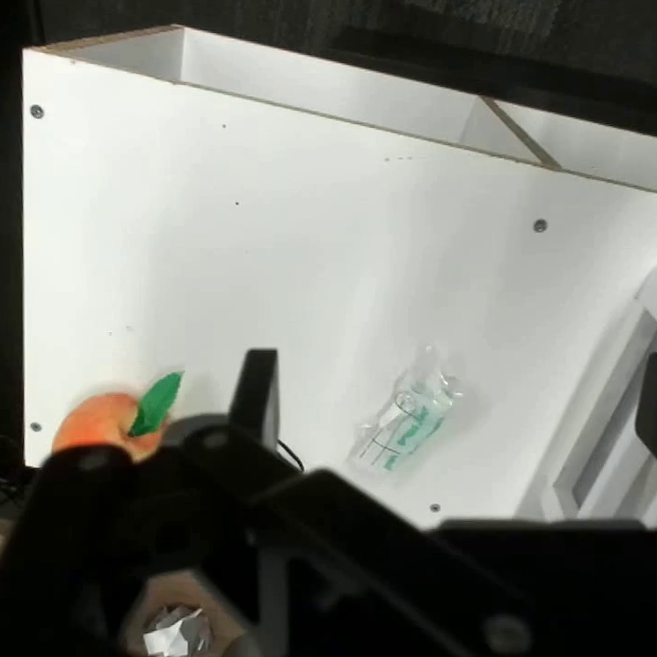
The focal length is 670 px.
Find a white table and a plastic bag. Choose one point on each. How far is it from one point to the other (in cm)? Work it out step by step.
White table: at (295, 229), depth ≈ 39.4 cm
Plastic bag: at (410, 420), depth ≈ 44.7 cm
Difference in the image plane ≈ 14.0 cm
Depth difference = 44.7 - 39.4 = 5.3 cm
Total distance = √(difference in the image plane² + depth difference²) = √(14.0² + 5.3²) = 15.0 cm
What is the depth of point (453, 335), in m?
0.417
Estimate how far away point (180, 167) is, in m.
0.381
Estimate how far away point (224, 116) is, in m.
0.368
